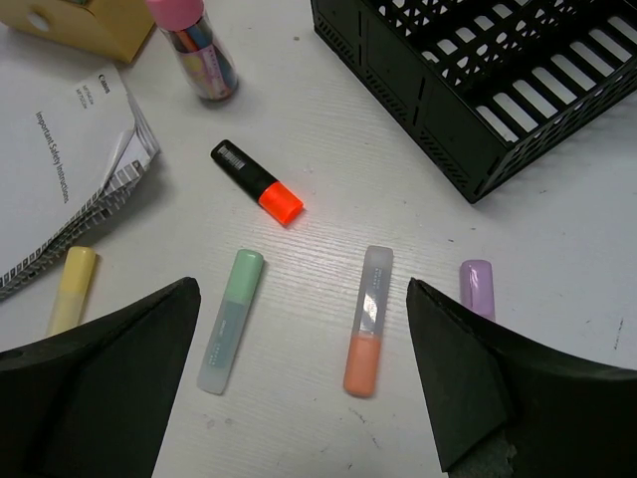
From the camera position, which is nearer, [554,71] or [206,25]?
[206,25]

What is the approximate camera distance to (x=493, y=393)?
7.9cm

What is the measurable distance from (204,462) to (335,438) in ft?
0.34

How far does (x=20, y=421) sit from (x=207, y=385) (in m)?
0.27

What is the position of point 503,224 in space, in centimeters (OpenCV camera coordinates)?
(15.7, -1.7, 33.0)

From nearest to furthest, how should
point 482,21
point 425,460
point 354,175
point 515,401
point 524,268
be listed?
point 515,401
point 425,460
point 524,268
point 354,175
point 482,21

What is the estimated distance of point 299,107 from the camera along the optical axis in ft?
1.27

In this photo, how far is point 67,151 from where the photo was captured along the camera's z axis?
0.39m

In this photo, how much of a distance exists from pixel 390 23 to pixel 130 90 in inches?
11.23

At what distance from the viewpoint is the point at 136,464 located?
0.333 feet

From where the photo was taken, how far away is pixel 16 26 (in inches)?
17.59

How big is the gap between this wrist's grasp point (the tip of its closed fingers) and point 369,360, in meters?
0.17

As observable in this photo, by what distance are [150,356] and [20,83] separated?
48.7 cm

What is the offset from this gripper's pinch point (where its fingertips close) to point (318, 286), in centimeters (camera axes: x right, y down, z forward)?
(0.6, 1.9, 18.3)

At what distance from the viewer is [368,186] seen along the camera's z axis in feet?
1.16

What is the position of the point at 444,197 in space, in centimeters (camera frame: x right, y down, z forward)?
(11.1, -4.2, 34.3)

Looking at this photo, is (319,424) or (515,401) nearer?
(515,401)

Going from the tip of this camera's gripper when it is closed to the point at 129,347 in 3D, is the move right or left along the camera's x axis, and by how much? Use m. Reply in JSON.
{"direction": "left", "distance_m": 0.041}

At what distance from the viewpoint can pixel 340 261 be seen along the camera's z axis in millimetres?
337

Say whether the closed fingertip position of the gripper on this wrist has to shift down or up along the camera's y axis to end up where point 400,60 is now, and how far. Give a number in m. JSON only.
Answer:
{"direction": "up", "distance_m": 0.160}

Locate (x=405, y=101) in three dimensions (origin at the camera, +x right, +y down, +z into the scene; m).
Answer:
(0.074, -0.123, 0.333)

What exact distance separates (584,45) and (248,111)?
0.33 metres

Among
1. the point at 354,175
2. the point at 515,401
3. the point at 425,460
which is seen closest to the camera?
the point at 515,401

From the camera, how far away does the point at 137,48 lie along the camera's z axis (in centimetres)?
42.8

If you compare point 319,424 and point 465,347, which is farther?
point 319,424

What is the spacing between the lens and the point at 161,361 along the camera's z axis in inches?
4.56

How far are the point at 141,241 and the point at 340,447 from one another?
0.821 ft
